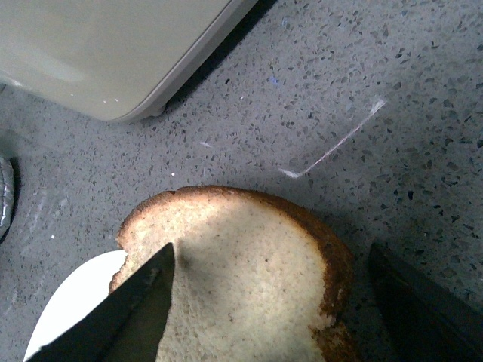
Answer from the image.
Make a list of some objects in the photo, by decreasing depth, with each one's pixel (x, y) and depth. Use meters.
silver metal object: [7, 190], 0.255 m
white plate: [87, 286], 0.158 m
beige plastic appliance: [101, 59], 0.120 m
bread slice: [258, 277], 0.087 m

